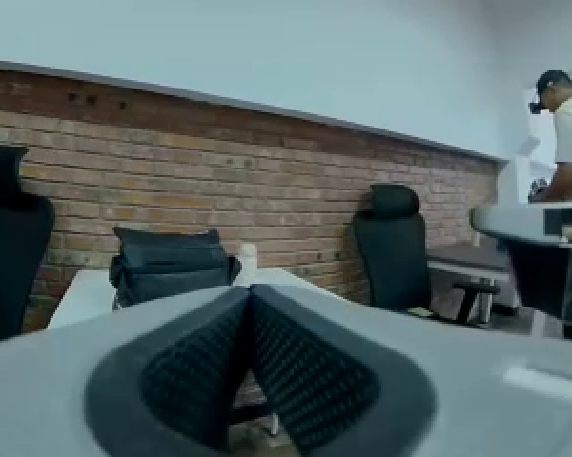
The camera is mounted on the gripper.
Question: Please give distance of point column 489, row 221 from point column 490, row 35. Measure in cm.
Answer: 330.9 centimetres

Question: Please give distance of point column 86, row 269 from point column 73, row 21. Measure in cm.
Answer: 87.0 centimetres

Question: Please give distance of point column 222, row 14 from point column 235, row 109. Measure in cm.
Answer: 39.6 centimetres

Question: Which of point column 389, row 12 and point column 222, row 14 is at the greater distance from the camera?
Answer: point column 389, row 12

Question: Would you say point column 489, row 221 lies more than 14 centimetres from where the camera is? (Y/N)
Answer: Y

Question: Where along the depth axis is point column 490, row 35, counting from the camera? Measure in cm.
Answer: 217.8 centimetres

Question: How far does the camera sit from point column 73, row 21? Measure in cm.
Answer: 62.6 centimetres

